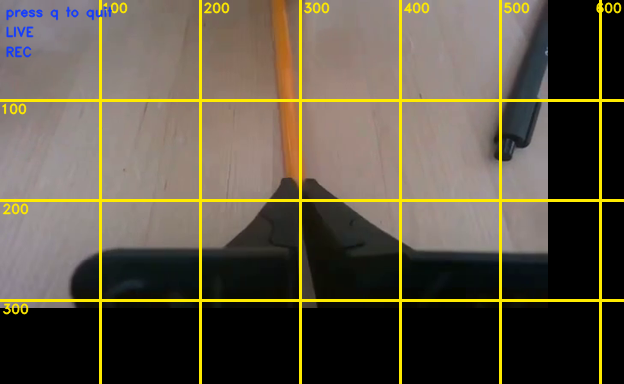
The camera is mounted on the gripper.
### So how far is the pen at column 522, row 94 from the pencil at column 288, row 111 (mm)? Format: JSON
{"result_mm": 108}

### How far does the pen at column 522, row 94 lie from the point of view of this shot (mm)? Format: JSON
{"result_mm": 126}

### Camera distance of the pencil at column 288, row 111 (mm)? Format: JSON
{"result_mm": 122}

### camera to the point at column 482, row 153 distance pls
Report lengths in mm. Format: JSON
{"result_mm": 119}

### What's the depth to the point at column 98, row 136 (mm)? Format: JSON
{"result_mm": 117}

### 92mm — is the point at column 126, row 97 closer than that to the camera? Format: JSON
{"result": false}

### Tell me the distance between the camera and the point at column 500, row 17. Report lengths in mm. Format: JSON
{"result_mm": 152}

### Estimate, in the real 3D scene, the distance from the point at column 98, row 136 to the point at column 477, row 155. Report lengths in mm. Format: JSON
{"result_mm": 162}

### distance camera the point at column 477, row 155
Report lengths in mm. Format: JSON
{"result_mm": 119}

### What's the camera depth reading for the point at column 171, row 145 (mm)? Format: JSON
{"result_mm": 116}

